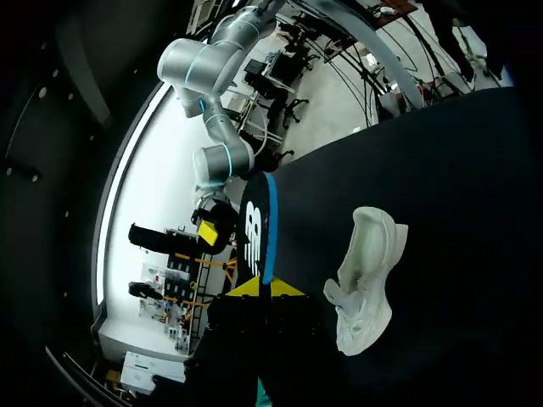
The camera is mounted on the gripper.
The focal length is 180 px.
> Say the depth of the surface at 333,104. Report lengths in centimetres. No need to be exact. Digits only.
190
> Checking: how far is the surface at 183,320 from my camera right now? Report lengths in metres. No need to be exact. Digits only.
2.43
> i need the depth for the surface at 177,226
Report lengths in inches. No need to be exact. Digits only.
111
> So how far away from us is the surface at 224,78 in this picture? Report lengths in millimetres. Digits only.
295
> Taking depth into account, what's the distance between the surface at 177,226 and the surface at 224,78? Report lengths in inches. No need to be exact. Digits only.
118
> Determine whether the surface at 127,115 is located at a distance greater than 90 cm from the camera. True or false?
True.
